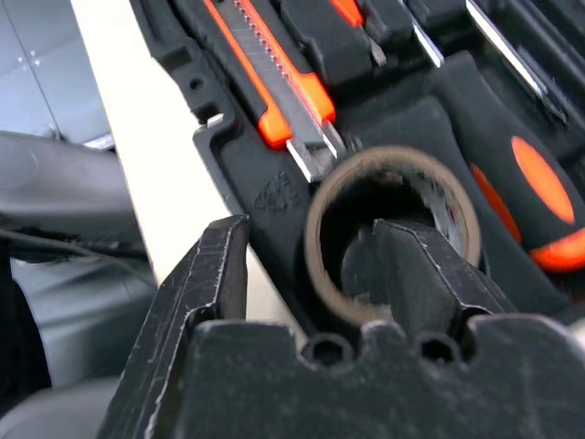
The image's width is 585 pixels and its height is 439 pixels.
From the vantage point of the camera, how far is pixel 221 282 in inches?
2.68

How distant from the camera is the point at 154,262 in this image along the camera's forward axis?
0.467ft

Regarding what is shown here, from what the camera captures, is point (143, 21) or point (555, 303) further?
point (143, 21)

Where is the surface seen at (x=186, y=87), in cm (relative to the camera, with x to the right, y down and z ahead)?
(-3.8, -4.7, 13.2)

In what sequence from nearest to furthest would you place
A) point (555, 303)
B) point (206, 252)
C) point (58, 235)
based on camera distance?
point (206, 252) → point (555, 303) → point (58, 235)

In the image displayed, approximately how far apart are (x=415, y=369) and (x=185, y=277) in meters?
0.04

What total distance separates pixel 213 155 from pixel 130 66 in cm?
8.0

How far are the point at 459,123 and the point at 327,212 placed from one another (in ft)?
0.20

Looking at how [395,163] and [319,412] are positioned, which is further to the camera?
[395,163]

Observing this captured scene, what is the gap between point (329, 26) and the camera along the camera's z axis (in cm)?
14.3

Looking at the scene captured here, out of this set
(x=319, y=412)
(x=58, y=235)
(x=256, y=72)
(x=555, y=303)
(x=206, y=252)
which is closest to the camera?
(x=319, y=412)

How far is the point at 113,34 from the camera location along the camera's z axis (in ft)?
0.57

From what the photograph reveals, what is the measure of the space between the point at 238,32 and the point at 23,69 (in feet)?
4.63

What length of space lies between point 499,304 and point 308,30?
0.399 feet

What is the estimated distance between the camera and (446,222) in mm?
114

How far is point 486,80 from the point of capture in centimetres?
13.7

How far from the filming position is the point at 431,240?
8.6 cm

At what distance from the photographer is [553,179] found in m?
0.12

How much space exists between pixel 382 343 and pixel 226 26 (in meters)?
0.14

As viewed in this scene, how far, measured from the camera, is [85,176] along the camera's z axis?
340 mm

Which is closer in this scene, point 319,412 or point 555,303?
point 319,412

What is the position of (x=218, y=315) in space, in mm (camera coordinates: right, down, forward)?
(-13, 18, 64)

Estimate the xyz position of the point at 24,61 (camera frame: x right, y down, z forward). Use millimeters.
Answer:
(-885, -512, 1197)
